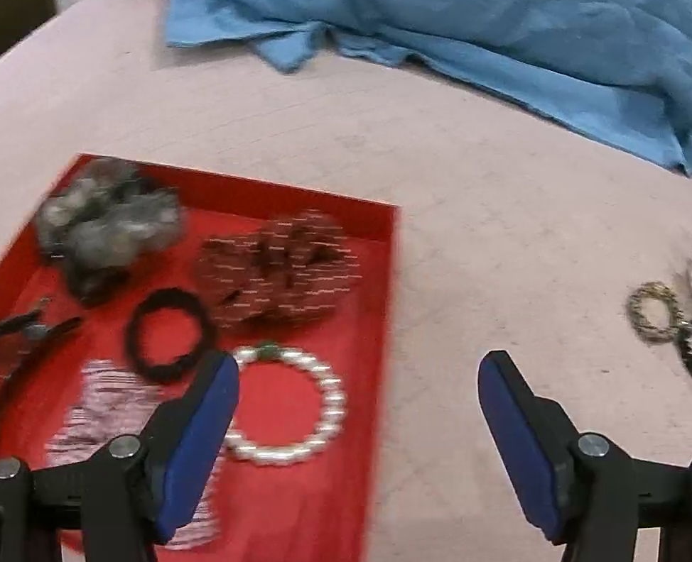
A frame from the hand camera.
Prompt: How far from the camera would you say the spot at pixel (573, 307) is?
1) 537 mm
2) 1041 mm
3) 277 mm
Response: 3)

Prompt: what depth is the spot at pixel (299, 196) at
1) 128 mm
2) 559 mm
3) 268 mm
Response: 3)

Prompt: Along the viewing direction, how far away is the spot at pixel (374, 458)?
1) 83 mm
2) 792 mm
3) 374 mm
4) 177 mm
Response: 4)

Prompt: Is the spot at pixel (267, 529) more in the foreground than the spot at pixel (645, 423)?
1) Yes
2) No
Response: 1)

